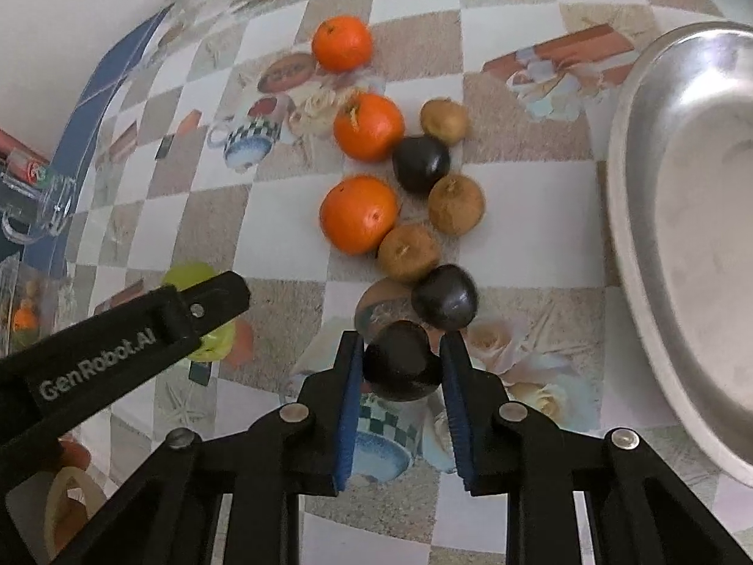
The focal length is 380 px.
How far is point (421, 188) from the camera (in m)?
0.170
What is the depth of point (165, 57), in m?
0.336
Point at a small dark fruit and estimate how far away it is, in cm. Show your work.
Location: (445, 296)
Edges: (426, 275), (469, 323)
Span in pixels = √((469 - 426)² + (323 - 275)²) = 64 px
Actual span ≈ 2.6 cm
Depth = focal length × actual span / span in pixels = 380 × 2.6 / 64 = 15.4 cm
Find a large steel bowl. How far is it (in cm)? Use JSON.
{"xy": [699, 114], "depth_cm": 14.0}
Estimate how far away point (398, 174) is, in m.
0.173
